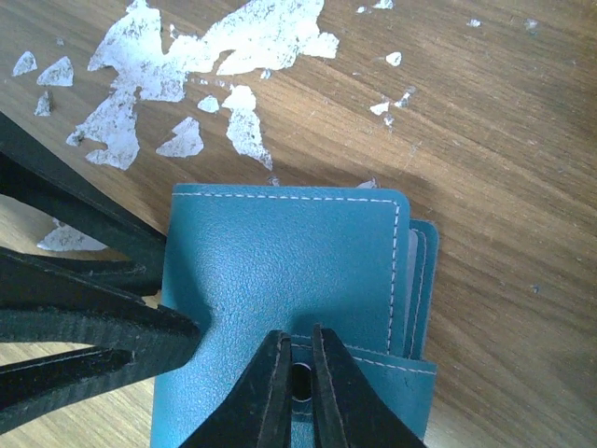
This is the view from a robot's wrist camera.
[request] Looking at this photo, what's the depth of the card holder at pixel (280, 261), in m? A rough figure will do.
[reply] The estimated depth of the card holder at pixel (280, 261) from the camera is 0.10 meters.
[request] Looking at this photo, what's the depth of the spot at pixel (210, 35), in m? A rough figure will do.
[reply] The estimated depth of the spot at pixel (210, 35) from the camera is 0.13 meters.
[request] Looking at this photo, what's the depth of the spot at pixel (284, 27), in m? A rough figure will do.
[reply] The estimated depth of the spot at pixel (284, 27) from the camera is 0.12 meters.
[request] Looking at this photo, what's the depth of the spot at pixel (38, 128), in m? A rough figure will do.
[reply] The estimated depth of the spot at pixel (38, 128) from the camera is 0.14 meters.
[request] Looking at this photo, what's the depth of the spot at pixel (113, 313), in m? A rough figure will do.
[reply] The estimated depth of the spot at pixel (113, 313) from the camera is 0.08 meters.
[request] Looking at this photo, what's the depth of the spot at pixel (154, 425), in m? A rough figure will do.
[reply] The estimated depth of the spot at pixel (154, 425) from the camera is 0.11 meters.
